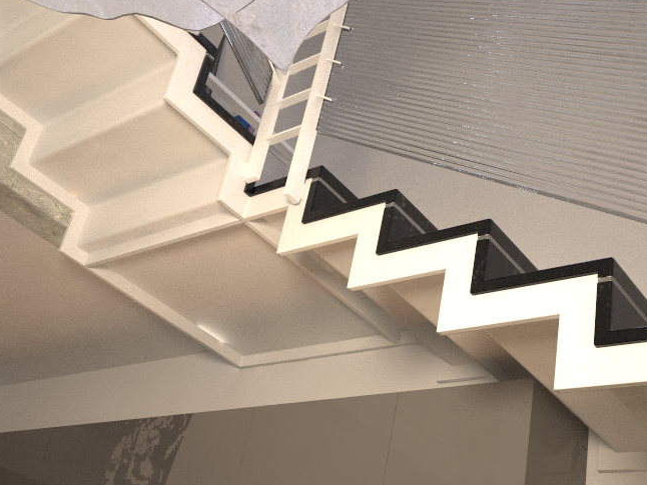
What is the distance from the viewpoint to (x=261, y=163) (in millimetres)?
2753

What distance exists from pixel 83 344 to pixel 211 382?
769mm

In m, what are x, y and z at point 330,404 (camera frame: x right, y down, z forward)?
(0.02, 0.52, 2.85)

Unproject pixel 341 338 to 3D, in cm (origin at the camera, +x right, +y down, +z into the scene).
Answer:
(7, 37, 345)

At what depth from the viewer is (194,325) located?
360 centimetres

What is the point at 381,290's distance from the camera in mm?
2705

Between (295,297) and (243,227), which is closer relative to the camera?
(243,227)

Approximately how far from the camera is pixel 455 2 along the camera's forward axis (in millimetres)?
2547

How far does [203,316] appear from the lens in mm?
3523

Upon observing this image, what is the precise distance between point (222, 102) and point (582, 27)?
3.06 m

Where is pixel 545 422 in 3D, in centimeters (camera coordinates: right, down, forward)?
(61, 49, 243)

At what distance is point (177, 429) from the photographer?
326 cm

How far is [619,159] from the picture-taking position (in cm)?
188

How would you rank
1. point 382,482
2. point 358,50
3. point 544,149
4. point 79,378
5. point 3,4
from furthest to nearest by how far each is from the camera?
point 79,378
point 3,4
point 358,50
point 382,482
point 544,149

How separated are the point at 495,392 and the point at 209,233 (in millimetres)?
1079

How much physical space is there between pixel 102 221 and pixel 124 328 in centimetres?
91

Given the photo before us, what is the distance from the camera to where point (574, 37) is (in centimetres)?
216

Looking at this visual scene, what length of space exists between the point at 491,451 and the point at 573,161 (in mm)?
859

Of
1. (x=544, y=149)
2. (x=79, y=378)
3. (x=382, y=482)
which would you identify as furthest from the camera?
(x=79, y=378)

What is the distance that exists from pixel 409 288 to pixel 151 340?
6.57 feet

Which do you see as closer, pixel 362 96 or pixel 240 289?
pixel 362 96

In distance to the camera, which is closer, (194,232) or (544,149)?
(544,149)

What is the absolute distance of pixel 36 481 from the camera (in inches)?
144
